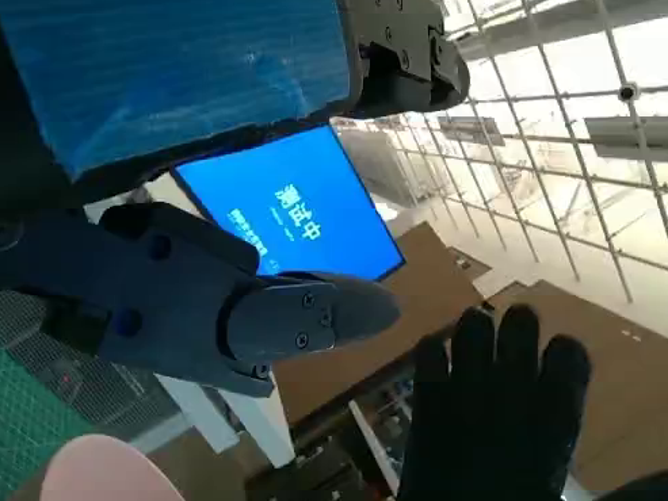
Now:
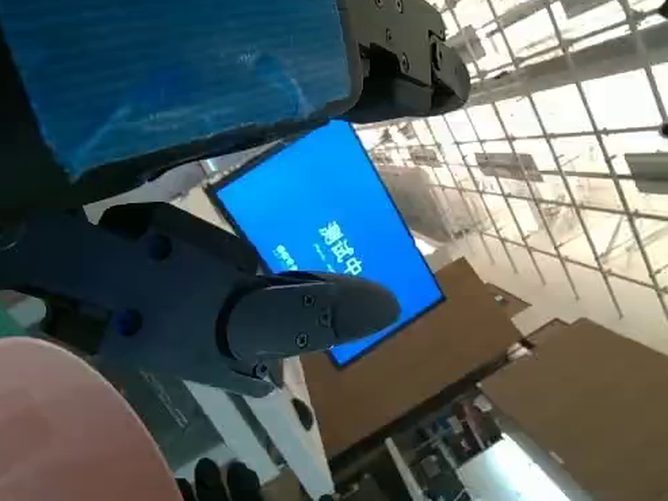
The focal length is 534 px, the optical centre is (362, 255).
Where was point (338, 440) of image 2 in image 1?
[300, 407]
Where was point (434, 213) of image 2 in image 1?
[397, 177]
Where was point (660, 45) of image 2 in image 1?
[621, 7]
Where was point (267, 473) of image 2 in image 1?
[226, 441]
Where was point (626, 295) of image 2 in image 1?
[583, 258]
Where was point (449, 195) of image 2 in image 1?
[412, 159]
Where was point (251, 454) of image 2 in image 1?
[208, 422]
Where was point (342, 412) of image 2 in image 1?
[305, 377]
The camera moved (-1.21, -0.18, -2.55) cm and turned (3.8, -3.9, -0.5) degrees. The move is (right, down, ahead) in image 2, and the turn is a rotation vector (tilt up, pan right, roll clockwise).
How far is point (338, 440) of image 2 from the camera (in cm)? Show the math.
In image 1: (300, 407)
Lens distortion: small
With the camera's turn undone = (300, 407) rotated by (-3.8, 3.9, 0.5) degrees = (334, 445)
Parallax in y = 445 − 440 = 5 px, too small to triangulate
Depth by eye ≈ 343.6 cm
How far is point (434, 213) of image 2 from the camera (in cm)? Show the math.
In image 1: (397, 177)
Lens distortion: small
With the camera's turn undone = (397, 177) rotated by (-3.8, 3.9, 0.5) degrees = (434, 213)
Parallax in x = 434 − 434 = 0 px, too small to triangulate
Depth by eye ≈ 582.5 cm
